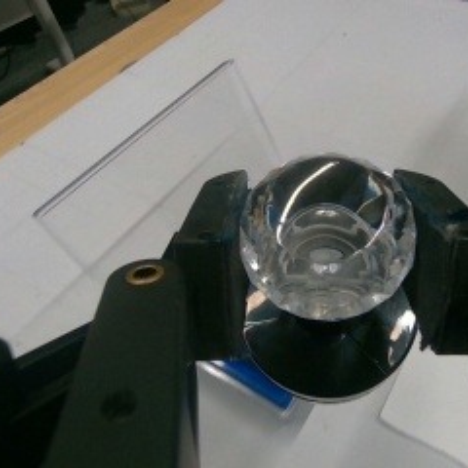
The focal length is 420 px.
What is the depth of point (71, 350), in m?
0.072
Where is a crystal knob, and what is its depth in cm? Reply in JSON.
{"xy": [328, 229], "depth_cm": 9.3}
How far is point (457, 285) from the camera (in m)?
0.083
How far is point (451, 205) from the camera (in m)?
0.092
